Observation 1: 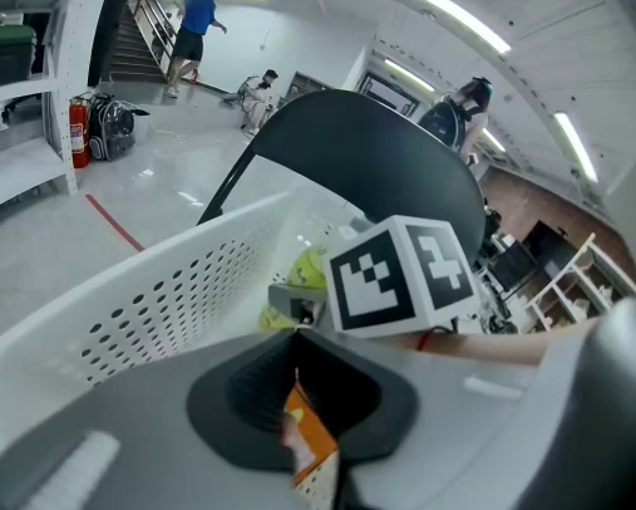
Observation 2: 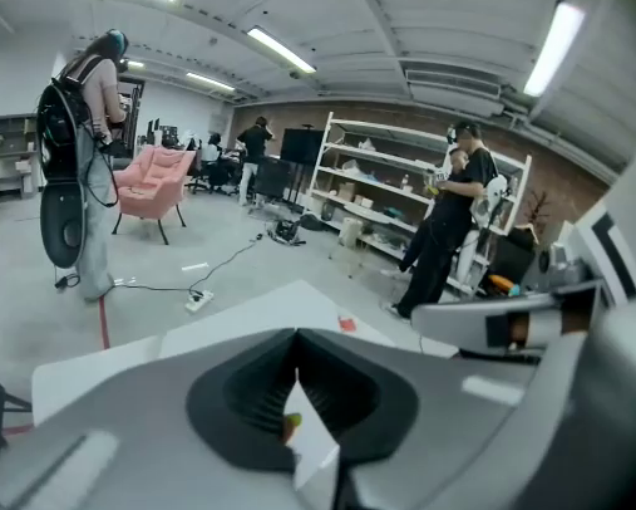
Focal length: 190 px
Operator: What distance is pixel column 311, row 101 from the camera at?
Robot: Depth: 352.0 centimetres.
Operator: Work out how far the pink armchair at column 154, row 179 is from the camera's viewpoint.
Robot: Close to 142.4 centimetres.
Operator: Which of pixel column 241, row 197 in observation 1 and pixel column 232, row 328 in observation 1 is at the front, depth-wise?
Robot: Closer: pixel column 232, row 328 in observation 1
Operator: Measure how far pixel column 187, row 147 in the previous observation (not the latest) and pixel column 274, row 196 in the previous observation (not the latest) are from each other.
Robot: Close to 183.5 centimetres.
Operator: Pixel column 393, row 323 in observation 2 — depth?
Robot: Roughly 150.9 centimetres.
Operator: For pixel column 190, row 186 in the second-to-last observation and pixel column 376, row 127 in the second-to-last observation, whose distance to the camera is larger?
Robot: That's pixel column 190, row 186 in the second-to-last observation.
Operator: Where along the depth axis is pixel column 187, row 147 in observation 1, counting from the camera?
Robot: Roughly 131.6 centimetres from the viewpoint.
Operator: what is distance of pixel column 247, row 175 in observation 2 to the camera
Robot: Depth: 296.6 centimetres.
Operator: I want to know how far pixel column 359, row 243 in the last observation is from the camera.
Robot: Roughly 308.4 centimetres from the viewpoint.
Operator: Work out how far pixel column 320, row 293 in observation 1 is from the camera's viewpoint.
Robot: Around 17.0 centimetres.
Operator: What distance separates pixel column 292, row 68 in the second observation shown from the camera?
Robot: About 231.1 centimetres.
